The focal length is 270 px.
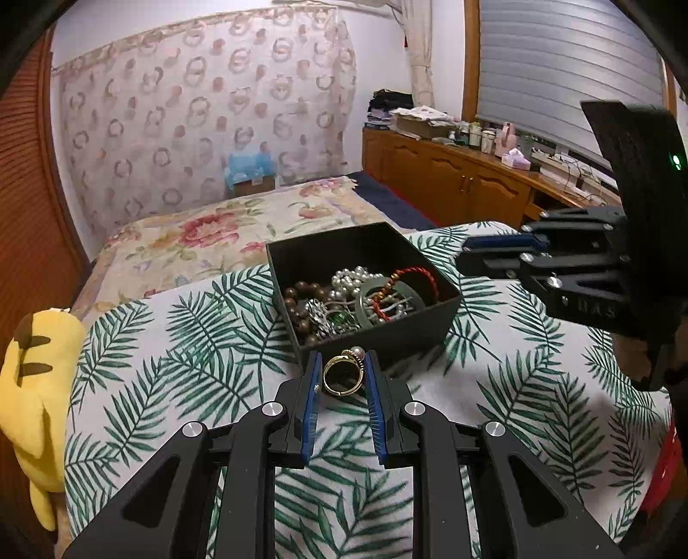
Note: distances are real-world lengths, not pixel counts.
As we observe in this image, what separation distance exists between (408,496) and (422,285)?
0.575 feet

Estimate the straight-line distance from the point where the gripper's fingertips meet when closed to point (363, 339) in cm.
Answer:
4.0

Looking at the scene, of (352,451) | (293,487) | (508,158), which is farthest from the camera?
(508,158)

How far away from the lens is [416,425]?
7.2 cm

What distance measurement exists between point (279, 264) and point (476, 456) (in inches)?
8.93

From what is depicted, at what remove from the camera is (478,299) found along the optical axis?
0.267 m

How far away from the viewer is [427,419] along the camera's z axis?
7.2cm

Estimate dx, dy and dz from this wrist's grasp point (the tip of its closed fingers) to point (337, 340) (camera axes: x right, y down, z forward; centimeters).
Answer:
(-0.3, -0.6, 2.8)

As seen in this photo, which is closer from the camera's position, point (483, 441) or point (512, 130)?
point (483, 441)

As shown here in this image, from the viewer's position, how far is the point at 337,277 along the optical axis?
26.7 cm

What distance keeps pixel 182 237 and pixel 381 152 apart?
1.619 meters

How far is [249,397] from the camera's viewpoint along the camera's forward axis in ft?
0.599

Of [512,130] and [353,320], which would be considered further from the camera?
[512,130]

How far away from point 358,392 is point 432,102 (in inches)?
89.14

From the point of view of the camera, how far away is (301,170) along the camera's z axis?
6.397 feet

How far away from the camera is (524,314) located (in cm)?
24.8

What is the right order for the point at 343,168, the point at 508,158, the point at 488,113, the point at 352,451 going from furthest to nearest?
1. the point at 343,168
2. the point at 488,113
3. the point at 508,158
4. the point at 352,451

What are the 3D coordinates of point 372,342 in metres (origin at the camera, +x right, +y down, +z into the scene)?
(0.020, 0.034, 0.175)

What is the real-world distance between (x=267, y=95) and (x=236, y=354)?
2.012 metres

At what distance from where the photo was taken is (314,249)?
0.258 meters

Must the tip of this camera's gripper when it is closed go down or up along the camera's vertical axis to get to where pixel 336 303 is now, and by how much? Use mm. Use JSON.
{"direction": "up", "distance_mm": 25}

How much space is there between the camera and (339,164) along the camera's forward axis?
2.037 metres

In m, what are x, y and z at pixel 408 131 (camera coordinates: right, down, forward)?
(0.461, -1.137, 1.577)

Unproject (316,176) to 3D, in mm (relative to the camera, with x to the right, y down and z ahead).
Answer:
(-220, -956, 2028)

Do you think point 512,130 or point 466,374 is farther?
point 512,130

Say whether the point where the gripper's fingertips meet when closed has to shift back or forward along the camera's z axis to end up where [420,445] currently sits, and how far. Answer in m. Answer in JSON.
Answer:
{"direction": "back", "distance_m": 0.066}

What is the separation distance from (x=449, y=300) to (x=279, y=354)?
142 millimetres
